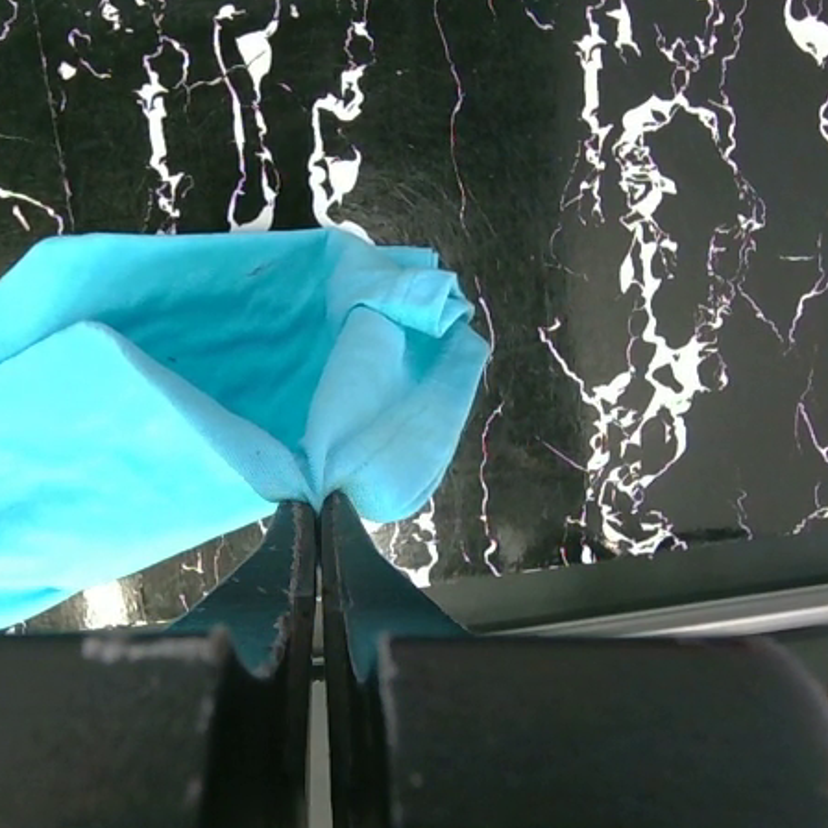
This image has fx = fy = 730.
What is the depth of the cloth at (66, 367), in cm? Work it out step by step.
Actual span: about 14.7 cm
Edge pixels: (33, 247), (123, 573)
Apparent span = sqrt((123 - 33)^2 + (573 - 247)^2) = 338 px
Distance = focal length * actual span / apparent span = 730 * 14.7 / 338 = 31.7 cm
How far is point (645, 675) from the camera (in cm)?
3.3
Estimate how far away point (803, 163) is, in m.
0.325
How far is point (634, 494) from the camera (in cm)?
35.6
